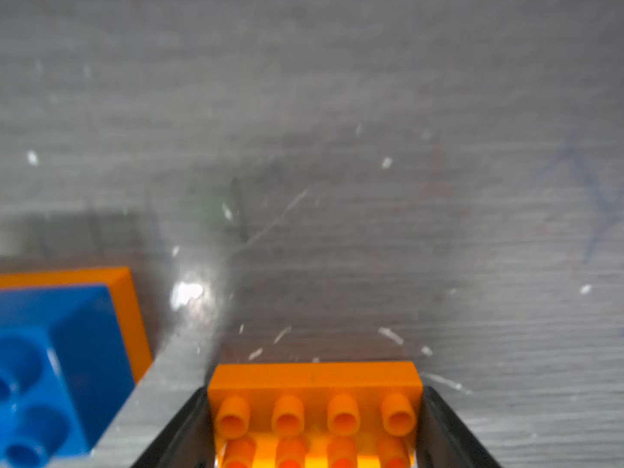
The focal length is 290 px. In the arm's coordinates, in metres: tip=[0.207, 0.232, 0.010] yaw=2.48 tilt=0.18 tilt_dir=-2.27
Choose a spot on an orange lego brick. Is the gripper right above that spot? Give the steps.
Orange lego brick: pixel (299, 418)
Going straight down, the gripper lands at: (326, 400)
Gap right in the image ≈ -0.008 m
Gap up in the image ≈ 0.007 m (as if seen from straight overhead; perspective puts the point's pixel below the landing spot)
Image right, in the arm's axes = (cos(yaw), sin(yaw)) = (cos(2.48), sin(2.48)) = (-0.789, 0.614)
Image up, in the arm's axes = (-sin(yaw), cos(yaw)) = (-0.614, -0.789)
Move = gap right × image right + gap up × image up = -0.008 × (-0.789, 0.614) + 0.007 × (-0.614, -0.789) = (0.002, -0.010) m
New position = tip + move = (0.207, 0.232) + (0.002, -0.010) = (0.209, 0.222) m
Distance to move = √(0.002² + (-0.010)²) = 0.010 m
Lined up (within 0.02 m)? 0.010 < 0.02, so yes
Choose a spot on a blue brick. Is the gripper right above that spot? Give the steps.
Blue brick: pixel (29, 383)
Going straight down, the gripper lands at: (326, 400)
Gap right in the image ≈ -0.058 m
Gap up in the image ≈ 0.034 m
Image right, in the arm's axes = (cos(yaw), sin(yaw)) = (cos(2.48), sin(2.48)) = (-0.789, 0.614)
Image up, in the arm's axes = (-sin(yaw), cos(yaw)) = (-0.614, -0.789)
Move = gap right × image right + gap up × image up = -0.058 × (-0.789, 0.614) + 0.034 × (-0.614, -0.789) = (0.025, -0.062) m
New position = tip + move = (0.207, 0.232) + (0.025, -0.062) = (0.232, 0.170) m
Distance to move = √(0.025² + (-0.062)²) = 0.067 m
Lined up (within 0.02 m)? 0.067 ≥ 0.02, so no
